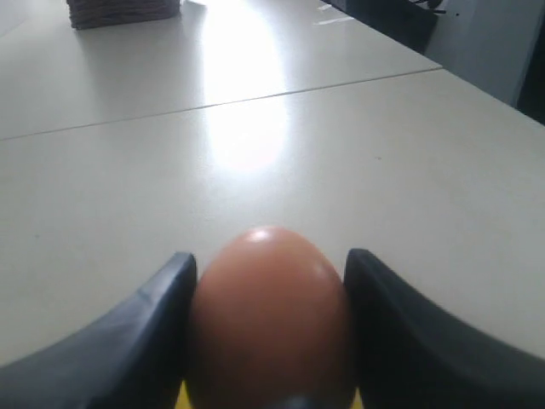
Could you estimate how far the brown egg at (268, 316) is from the camera, in centimeters? Leave out the unit. -> 9.1
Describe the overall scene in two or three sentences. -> Two dark gripper fingers hold a smooth, rounded, reddish-brown object in front of a pale, shiny surface. A thin seam runs across the surface, and a bright patch of light reflects off it. Part of a dark, layered-looking item shows at the top left, with grey and black shapes at the top right.
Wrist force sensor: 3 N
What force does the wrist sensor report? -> The wrist sensor reports a force of 3 N.
Is the spot at (286, 291) or is the spot at (522, 319) the farther one from the camera? -> spot at (522, 319)
Estimate the real-world distance between the spot at (519, 136) and the spot at (330, 328). I need it in centimeters. Leave out the unit. -> 34.1
Please estimate how far the spot at (96, 79) lies from the brown egg at (268, 316). I need it in centimeters. Leave out the unit. -> 57.8
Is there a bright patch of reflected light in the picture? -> Yes, there is.
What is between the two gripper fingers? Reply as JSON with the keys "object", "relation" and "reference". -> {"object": "rounded reddish-brown object", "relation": "between", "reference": "gripper fingers"}
